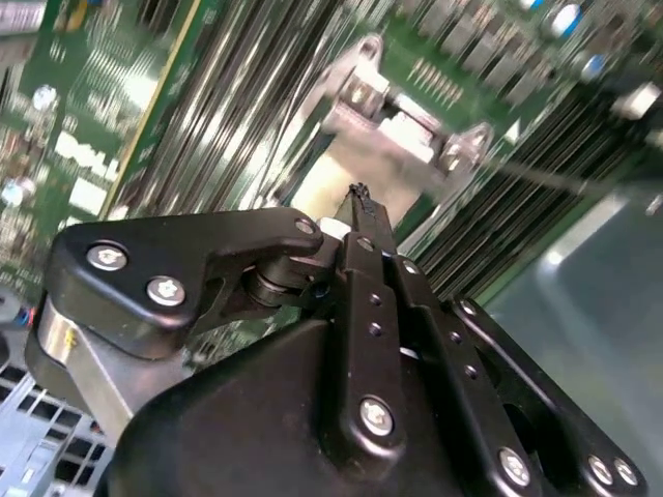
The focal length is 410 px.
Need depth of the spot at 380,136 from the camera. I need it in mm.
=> around 158 millimeters
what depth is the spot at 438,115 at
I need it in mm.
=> around 160 millimeters
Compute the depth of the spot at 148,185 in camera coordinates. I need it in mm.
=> around 171 millimeters
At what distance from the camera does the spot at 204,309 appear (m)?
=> around 0.099 meters
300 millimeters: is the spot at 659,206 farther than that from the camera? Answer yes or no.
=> no
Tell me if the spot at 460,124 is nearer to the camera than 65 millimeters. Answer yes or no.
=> no
